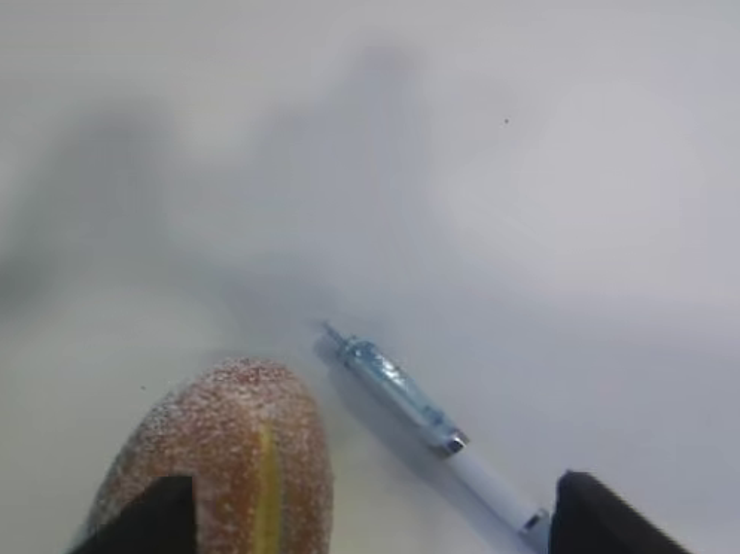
Query: What distance is the bread at (x=246, y=477) from the camera at, in inches?
Result: It's 7.0 inches away.
Query: Test item: indicate whether the bread at (x=246, y=477) is located left or right of the gripper.
Result: I'm going with left.
Query: Align with the pen at (x=422, y=414): left or right?
Result: Right, judging by the image.
